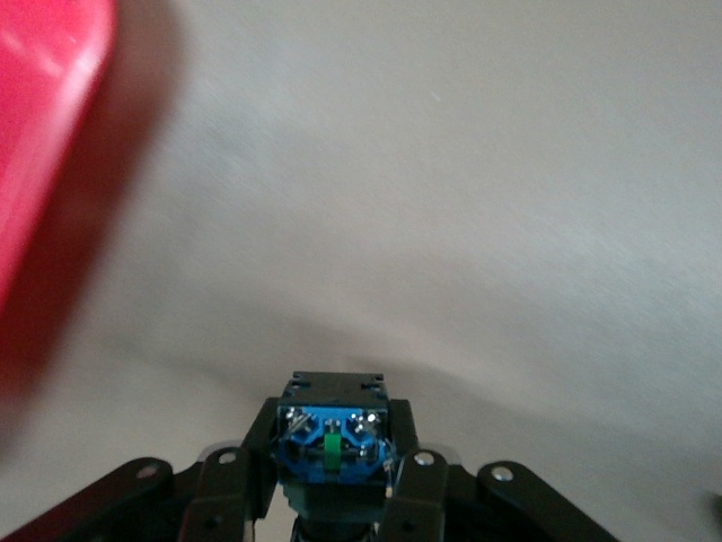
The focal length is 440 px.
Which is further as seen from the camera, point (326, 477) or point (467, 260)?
point (467, 260)

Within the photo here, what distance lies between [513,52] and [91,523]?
7.97 inches

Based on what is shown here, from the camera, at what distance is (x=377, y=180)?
0.612ft

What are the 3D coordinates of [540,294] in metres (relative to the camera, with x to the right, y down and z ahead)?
(0.076, 0.008, 0.187)

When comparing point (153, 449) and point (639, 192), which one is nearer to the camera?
point (639, 192)

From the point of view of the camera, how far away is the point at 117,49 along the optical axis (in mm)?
186

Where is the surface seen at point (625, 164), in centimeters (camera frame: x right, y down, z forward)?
(10.6, -4.5, 17.7)

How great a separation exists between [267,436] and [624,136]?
176mm

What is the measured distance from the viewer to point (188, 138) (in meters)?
0.189

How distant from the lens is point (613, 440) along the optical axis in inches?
7.61

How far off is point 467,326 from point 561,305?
4.1 cm

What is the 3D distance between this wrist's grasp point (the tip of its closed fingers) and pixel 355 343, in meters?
0.046

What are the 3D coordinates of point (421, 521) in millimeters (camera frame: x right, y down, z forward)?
(11, 48, 86)

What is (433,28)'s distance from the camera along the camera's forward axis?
176 millimetres

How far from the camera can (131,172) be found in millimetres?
193

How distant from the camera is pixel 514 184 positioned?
18.2cm

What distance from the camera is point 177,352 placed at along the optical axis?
0.673 ft

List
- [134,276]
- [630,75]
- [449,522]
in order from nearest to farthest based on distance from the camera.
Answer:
1. [449,522]
2. [630,75]
3. [134,276]

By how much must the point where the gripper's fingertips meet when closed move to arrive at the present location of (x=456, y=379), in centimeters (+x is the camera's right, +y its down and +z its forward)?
(5.1, -1.6, 3.1)

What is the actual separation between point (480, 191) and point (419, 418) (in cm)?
10.4

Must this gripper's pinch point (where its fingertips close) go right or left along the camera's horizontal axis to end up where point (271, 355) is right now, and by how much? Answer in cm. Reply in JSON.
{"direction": "left", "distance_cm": 3.3}

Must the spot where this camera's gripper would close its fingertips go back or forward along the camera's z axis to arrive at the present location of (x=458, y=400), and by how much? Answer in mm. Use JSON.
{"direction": "forward", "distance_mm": 32}

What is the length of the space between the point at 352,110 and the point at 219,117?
58 millimetres

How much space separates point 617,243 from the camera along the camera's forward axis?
18.1 centimetres

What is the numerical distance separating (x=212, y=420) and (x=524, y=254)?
0.533 ft

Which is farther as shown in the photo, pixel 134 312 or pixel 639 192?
pixel 134 312

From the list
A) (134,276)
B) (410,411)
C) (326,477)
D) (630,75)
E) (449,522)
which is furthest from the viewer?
(134,276)
